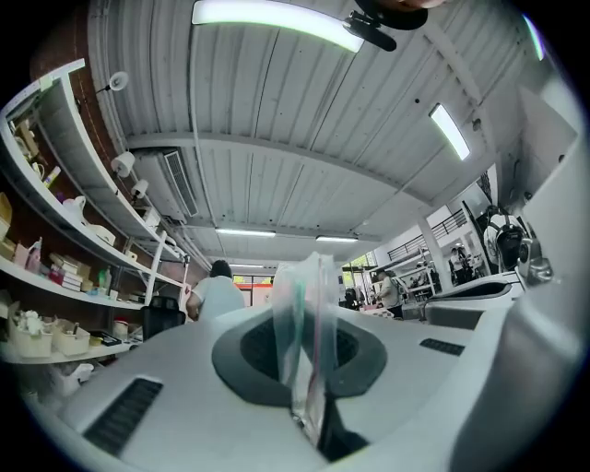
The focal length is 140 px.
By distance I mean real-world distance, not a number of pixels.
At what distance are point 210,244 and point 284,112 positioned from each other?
397.8 centimetres

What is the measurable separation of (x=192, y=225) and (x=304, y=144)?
2.703 meters

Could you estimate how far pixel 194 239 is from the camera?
352.0 centimetres

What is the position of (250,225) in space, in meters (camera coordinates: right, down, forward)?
(-0.998, -0.192, 3.088)

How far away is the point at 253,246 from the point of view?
4162 mm

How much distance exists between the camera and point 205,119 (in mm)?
1164

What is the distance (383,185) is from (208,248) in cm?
492.2

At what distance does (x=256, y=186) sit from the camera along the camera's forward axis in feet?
7.199

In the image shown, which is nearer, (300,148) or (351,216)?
(300,148)

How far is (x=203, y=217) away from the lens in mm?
2738

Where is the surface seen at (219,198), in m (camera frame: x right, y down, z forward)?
(-1.358, -0.645, 2.336)

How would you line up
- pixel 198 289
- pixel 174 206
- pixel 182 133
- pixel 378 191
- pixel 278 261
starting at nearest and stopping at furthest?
pixel 198 289, pixel 182 133, pixel 174 206, pixel 378 191, pixel 278 261

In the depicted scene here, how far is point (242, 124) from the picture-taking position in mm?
1314

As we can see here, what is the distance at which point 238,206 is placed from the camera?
2593 mm

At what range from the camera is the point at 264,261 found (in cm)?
481.0

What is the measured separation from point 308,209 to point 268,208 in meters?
0.809

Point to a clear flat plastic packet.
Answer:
[308,317]

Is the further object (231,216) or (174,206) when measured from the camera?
(231,216)
